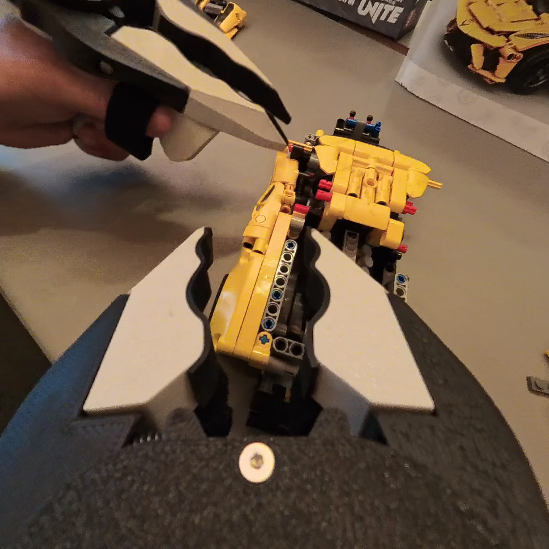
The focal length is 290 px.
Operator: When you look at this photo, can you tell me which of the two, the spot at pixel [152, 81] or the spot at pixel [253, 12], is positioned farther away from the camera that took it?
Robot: the spot at pixel [253, 12]
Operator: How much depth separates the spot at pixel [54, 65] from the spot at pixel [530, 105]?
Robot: 131 mm
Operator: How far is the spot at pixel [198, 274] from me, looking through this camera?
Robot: 100 mm
